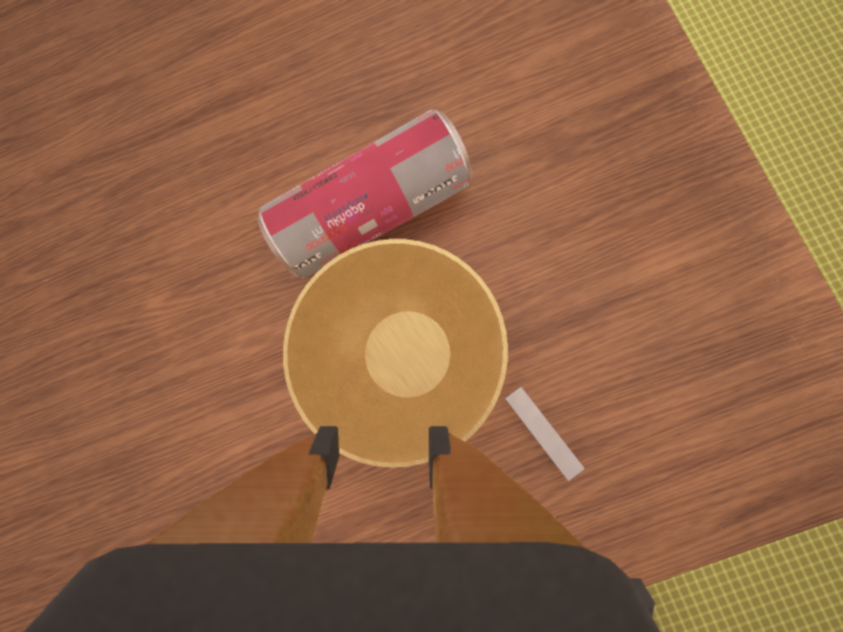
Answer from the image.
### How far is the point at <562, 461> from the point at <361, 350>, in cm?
15 centimeters

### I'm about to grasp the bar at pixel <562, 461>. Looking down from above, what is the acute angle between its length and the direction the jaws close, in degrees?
53 deg

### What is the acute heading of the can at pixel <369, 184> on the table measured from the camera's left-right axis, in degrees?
28 deg

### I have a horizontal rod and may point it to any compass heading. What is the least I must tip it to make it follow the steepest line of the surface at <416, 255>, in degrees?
76 deg

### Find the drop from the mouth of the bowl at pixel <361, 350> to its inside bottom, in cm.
6 centimeters

